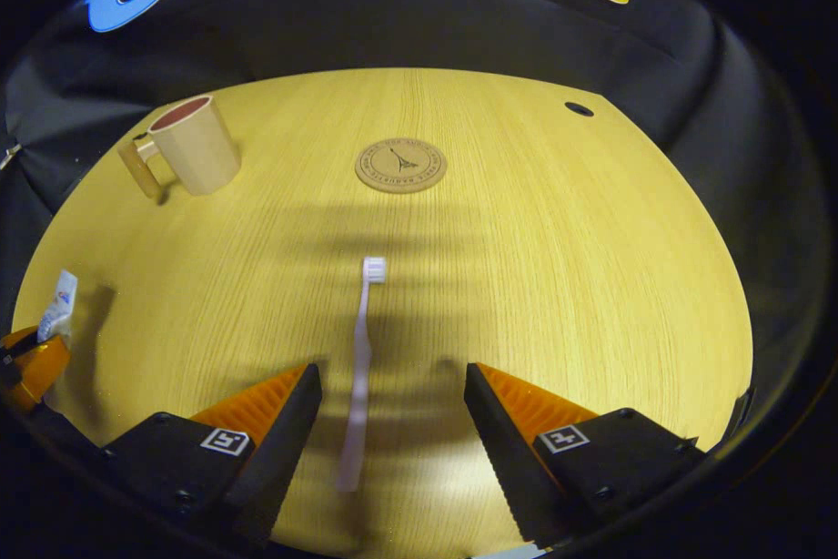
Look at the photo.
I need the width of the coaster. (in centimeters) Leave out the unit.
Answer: 9.0
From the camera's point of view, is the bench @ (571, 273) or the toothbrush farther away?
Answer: bench
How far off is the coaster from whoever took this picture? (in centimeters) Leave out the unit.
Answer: 28.2
